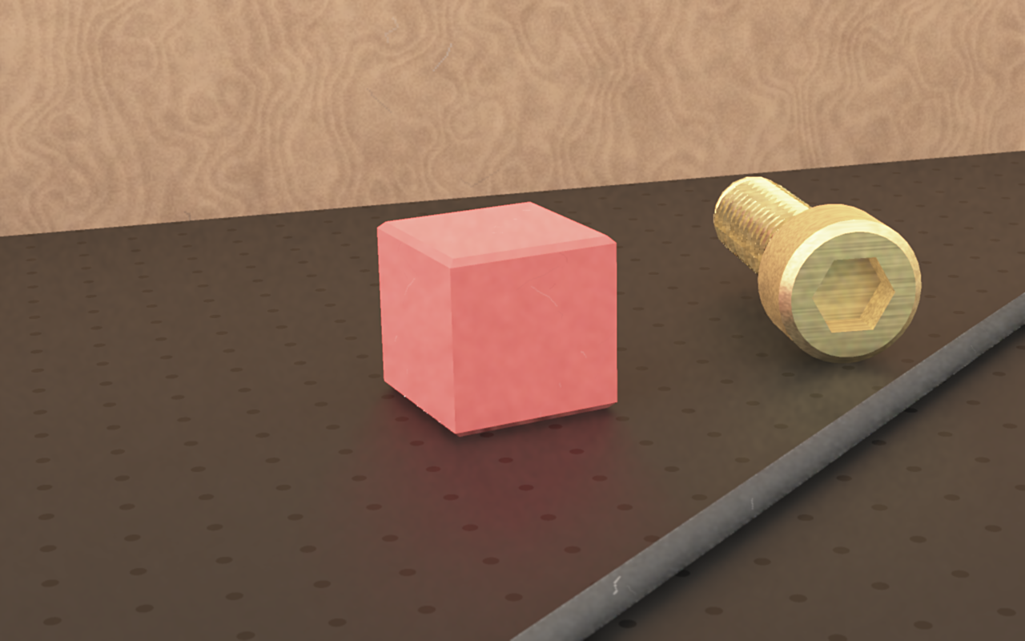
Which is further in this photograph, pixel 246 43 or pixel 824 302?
pixel 246 43

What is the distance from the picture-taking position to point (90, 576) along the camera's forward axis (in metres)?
0.28

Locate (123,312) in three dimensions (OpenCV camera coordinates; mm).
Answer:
(-92, -2, 415)

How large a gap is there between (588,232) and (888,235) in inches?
2.61

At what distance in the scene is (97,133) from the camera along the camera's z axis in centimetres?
48.7

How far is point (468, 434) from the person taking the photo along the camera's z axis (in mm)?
333

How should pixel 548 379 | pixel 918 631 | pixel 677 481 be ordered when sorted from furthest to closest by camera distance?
1. pixel 548 379
2. pixel 677 481
3. pixel 918 631

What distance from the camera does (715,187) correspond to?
0.53 meters

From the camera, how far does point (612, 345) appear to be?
341 millimetres

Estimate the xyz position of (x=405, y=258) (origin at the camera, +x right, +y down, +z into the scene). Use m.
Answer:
(-0.021, -0.012, 0.340)

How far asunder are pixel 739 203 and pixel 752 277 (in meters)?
0.03

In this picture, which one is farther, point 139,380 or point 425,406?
point 139,380

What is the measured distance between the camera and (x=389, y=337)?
1.161 feet

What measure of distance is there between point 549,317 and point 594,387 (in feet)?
0.06

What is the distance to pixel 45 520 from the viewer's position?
299mm

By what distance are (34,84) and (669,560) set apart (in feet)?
0.92

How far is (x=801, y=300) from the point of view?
0.36 metres

